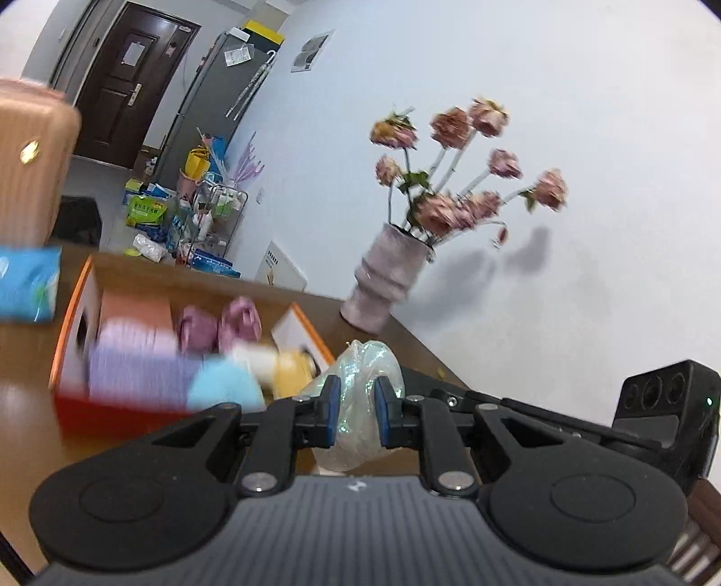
**Who's closer to the camera, the spot at pixel 141,134 or the spot at pixel 149,249?**
the spot at pixel 149,249

**Please report the distance between the lens and the spot at pixel 266,183.**
5.9ft

**Please determine how far apart the spot at pixel 478,199 and the spot at pixel 266,183 are.**
4.9ft

**Please report the distance between the lens and the spot at pixel 271,116.**
6.5ft

